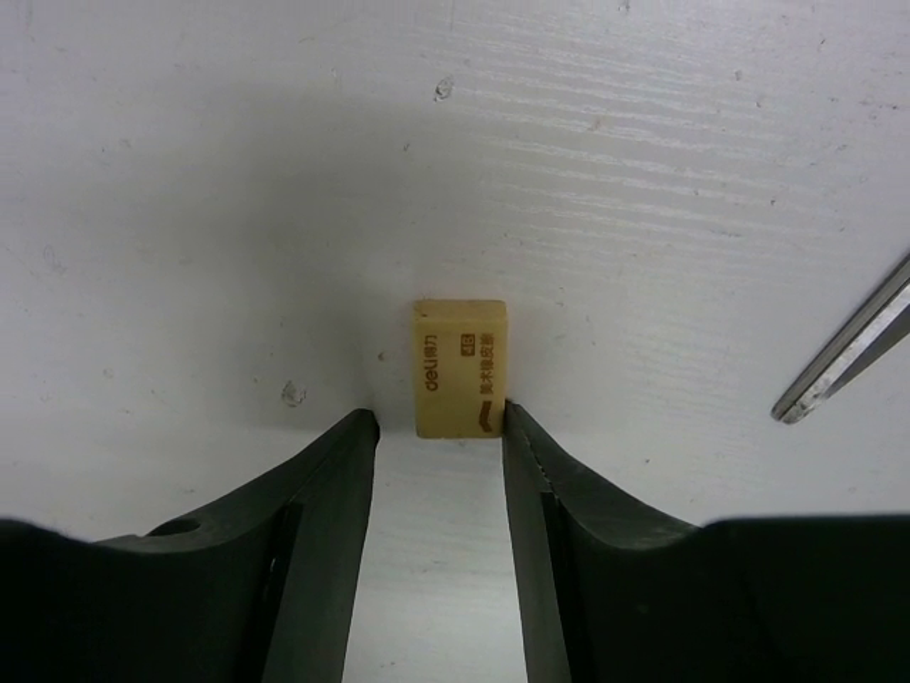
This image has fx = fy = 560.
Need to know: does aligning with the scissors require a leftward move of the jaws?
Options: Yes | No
No
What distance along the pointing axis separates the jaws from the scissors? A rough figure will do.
1 cm.
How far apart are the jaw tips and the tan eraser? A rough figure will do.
3 cm.
